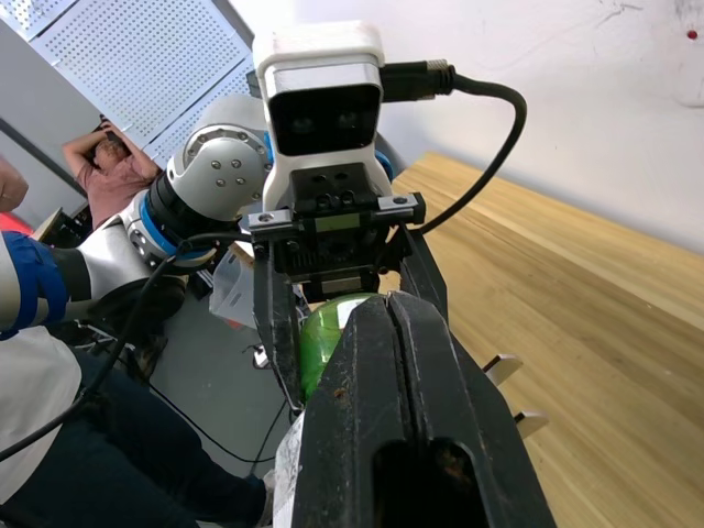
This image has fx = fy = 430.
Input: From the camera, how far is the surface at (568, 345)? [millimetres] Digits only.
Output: 344
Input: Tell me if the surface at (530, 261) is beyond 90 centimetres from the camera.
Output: No
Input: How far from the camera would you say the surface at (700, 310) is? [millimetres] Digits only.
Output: 309
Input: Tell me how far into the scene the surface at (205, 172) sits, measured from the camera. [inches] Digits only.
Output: 10.2
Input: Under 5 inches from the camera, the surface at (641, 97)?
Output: No
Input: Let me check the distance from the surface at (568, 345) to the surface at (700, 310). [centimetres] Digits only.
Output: 9.3
